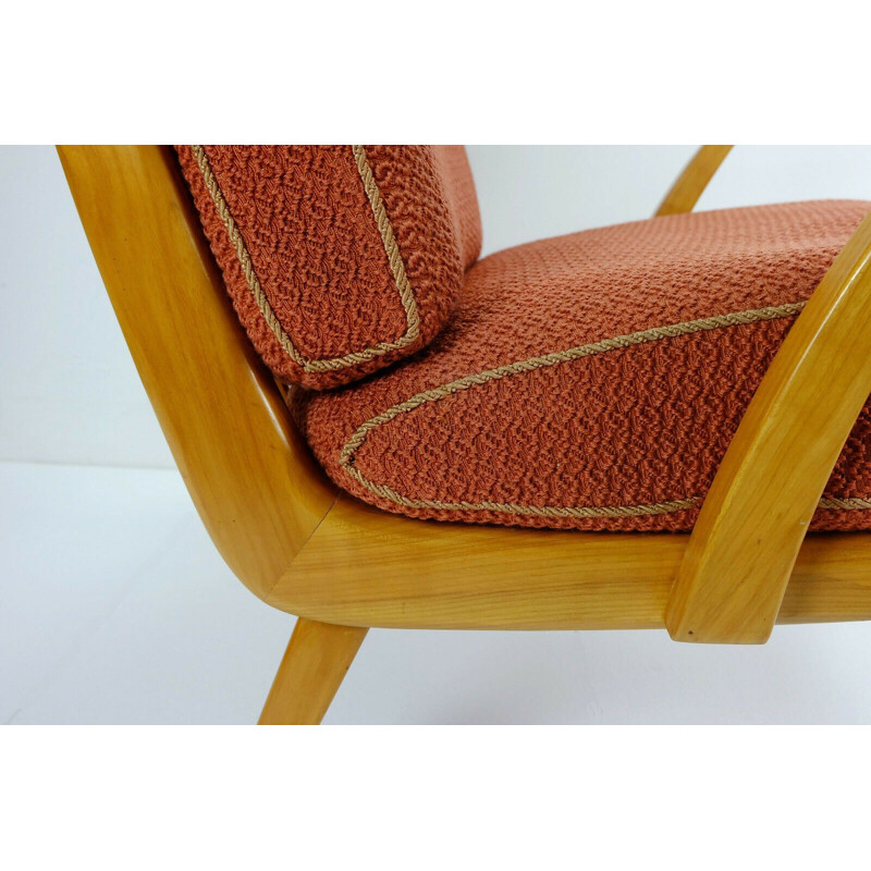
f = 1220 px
1. please estimate depth for the wooden chair leg
I need it in inches. Number only.
30.6
2. From where this photo was taken, how far away is the point at (296, 597) in inches? Number only.
27.7
3. Straight-line distance, the point at (296, 597) to the back cushion at (338, 247) in inches? Number only.
8.2
4. Of the curved armrest at (694, 180) and the point at (419, 291), which is a longer way from the camera?
curved armrest at (694, 180)
